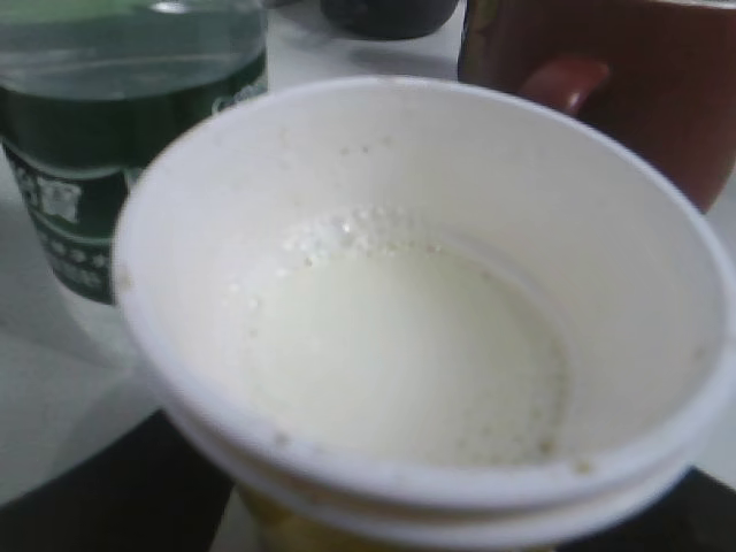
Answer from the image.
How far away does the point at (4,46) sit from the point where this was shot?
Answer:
9.7cm
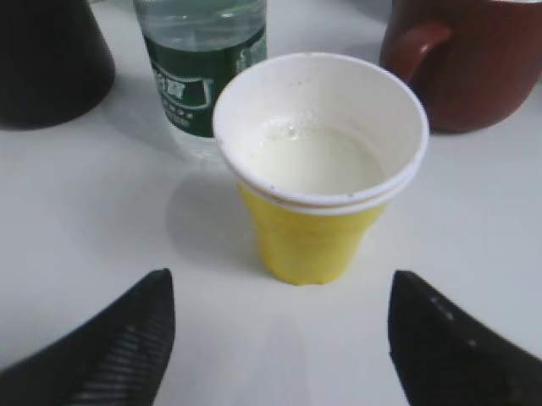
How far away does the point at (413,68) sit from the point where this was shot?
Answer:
20.0cm
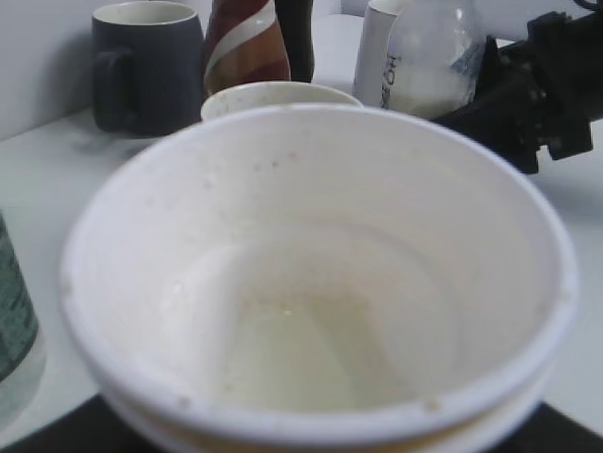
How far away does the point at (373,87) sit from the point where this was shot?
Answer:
43.8cm
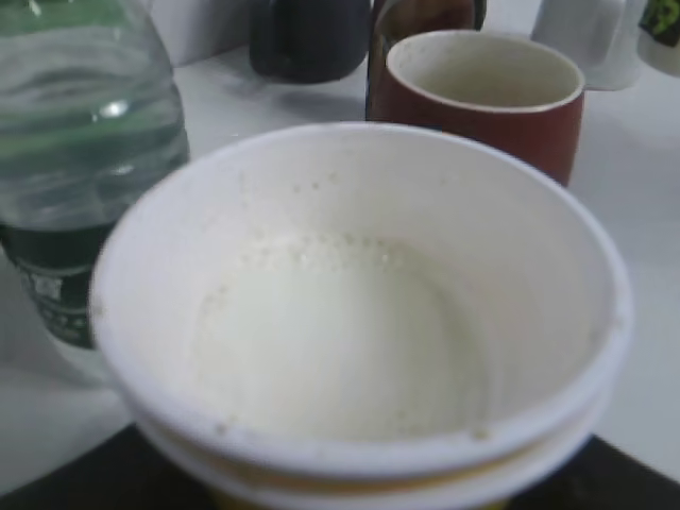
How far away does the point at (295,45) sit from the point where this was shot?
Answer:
35.9cm
